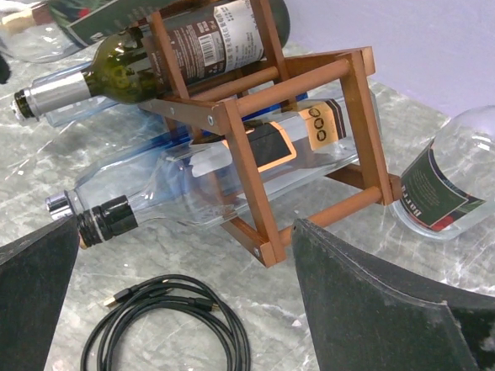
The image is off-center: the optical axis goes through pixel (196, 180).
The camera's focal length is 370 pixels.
Taking the point where the gripper's fingers meet when closed as the origin, give the x, y, z location of the wine bottle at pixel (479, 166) in cm along the camera axes, x right, y down, z forward. [26.6, -3.2, 18.4]
I need the 3D location of the dark label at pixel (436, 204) in the camera's coordinate frame (x right, y down, z forward). What is it in cm? [24.7, 2.4, 37.4]
